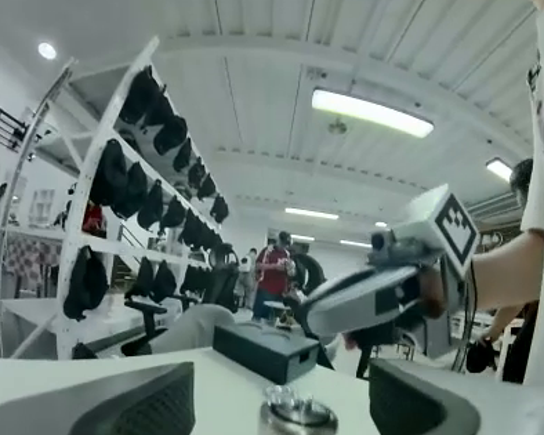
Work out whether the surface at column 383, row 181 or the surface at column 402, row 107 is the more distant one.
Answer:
surface at column 383, row 181
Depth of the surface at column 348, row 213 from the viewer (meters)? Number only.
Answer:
4.55
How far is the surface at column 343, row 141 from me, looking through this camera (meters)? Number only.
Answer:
2.86
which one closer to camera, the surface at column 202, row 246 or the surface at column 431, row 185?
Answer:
surface at column 202, row 246
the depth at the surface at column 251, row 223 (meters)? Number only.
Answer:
4.58
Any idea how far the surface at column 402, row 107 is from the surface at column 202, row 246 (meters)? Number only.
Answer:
2.57
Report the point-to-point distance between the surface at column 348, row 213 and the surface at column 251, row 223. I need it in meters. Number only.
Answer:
2.17
